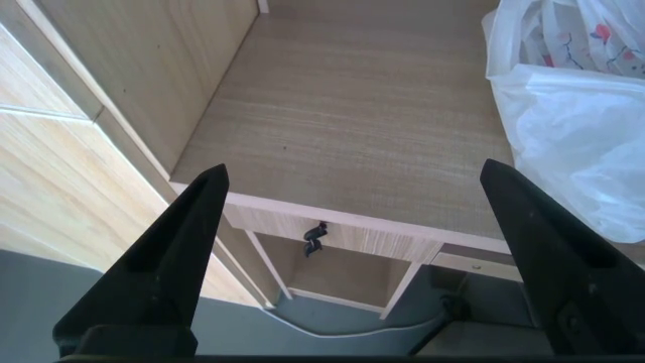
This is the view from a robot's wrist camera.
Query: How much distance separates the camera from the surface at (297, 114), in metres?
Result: Estimated at 0.396 metres.
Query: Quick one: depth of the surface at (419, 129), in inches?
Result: 15.2 inches.
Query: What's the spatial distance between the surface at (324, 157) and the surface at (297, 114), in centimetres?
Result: Roughly 7.0 centimetres.
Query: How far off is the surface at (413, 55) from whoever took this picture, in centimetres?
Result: Around 44.8 centimetres.
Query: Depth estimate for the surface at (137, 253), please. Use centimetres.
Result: The surface at (137, 253) sits about 8.5 centimetres away.
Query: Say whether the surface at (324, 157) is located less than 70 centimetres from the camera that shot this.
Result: Yes
